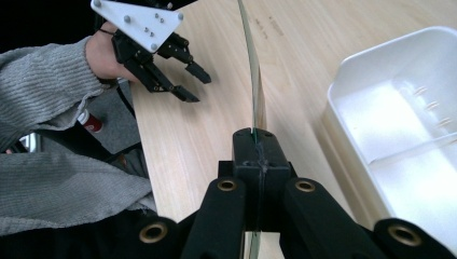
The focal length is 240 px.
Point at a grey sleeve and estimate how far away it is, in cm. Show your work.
Position in the image: (50, 83)
Edges: (29, 47), (57, 128)
Size in the image = sqrt((57 - 29)**2 + (128 - 47)**2) = 86 px
Actual size ~ 13.4 cm
Depth = focal length * actual size / size in the image = 240 * 13.4 / 86 = 37.4 cm
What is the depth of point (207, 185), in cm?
33.7
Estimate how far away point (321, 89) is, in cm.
35.7
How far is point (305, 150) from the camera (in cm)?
32.9
